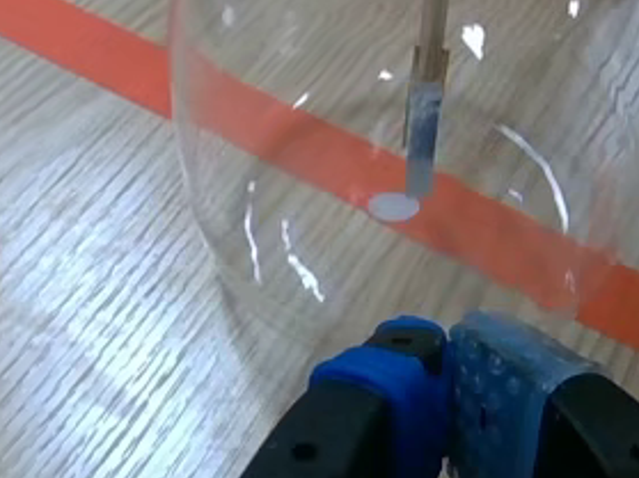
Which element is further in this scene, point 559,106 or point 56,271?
point 559,106

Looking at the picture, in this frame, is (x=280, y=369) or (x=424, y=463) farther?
(x=280, y=369)

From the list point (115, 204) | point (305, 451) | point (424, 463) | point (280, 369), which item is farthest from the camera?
point (115, 204)

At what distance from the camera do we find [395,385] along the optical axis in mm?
123

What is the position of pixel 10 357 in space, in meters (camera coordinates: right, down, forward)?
(-0.064, 0.025, 0.189)

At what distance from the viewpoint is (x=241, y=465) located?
0.574 ft

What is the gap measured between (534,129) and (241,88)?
7.5cm

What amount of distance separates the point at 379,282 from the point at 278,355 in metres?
0.028

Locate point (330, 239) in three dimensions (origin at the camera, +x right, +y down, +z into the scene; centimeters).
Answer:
(0.3, 0.0, 20.6)

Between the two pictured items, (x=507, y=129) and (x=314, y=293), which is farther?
(x=507, y=129)

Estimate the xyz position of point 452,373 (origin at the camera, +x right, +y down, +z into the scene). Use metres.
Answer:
(0.021, 0.021, 0.140)

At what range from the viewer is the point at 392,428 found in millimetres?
122

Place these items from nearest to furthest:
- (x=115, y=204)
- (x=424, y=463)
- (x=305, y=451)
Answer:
(x=305, y=451) → (x=424, y=463) → (x=115, y=204)

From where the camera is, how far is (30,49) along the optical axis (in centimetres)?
24.2

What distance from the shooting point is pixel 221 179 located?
21.6 cm

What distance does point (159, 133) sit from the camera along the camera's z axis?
0.739 ft

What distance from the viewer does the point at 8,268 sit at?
0.202m

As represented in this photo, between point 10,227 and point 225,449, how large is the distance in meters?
0.075

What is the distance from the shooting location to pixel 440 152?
0.221 meters

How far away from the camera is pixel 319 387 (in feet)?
0.404

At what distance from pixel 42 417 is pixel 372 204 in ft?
0.284

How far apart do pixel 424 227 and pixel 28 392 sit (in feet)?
0.306
